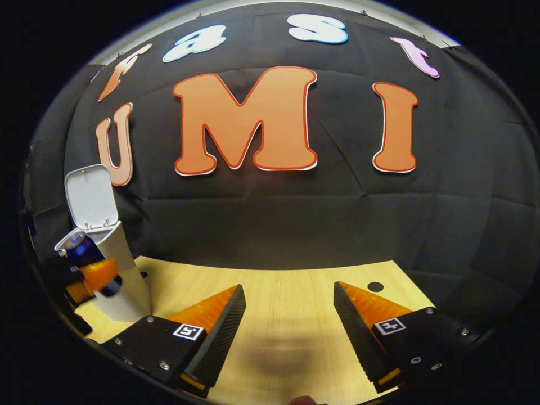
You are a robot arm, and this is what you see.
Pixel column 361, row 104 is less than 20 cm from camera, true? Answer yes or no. no
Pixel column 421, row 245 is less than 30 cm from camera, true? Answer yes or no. no
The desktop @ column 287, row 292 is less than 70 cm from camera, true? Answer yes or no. yes
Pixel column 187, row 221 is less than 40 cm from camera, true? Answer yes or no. no
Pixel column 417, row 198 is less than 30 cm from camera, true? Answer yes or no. no
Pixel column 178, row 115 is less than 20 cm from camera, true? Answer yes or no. no
